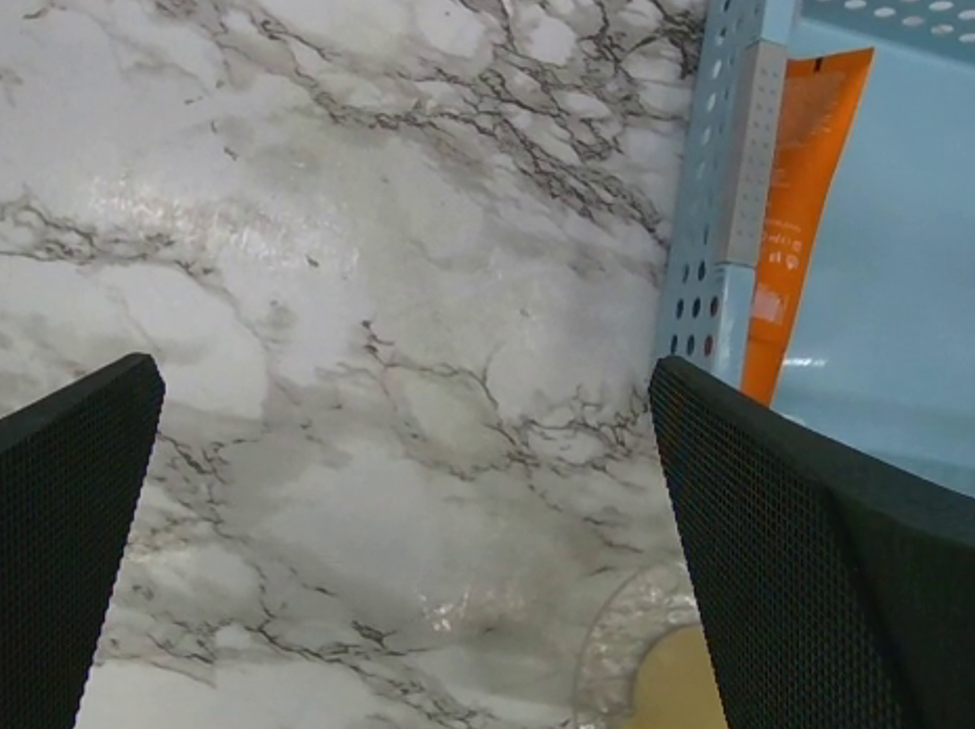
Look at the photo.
> Tell me the sideways offset of the tube near (x=822, y=89) relative to the end effector. Answer in a sentence.
Seen from the wrist camera, the tube near (x=822, y=89) is offset from the fingertips by 162 mm to the right.
> Tell me the along-axis distance from the gripper's tips to the blue basket near (x=948, y=334). Answer in a sentence.
To be level with the blue basket near (x=948, y=334), the gripper must still advance 141 mm.
> What's the camera depth reading for the tube near (x=822, y=89)? Answer in a sentence.
The scene depth at the tube near (x=822, y=89) is 331 mm.
> Left/right offset of the blue basket near (x=948, y=334) with respect to the end effector? Answer in a sentence.
I need to move sideways to line up with the blue basket near (x=948, y=334), and the move is 244 mm to the right.
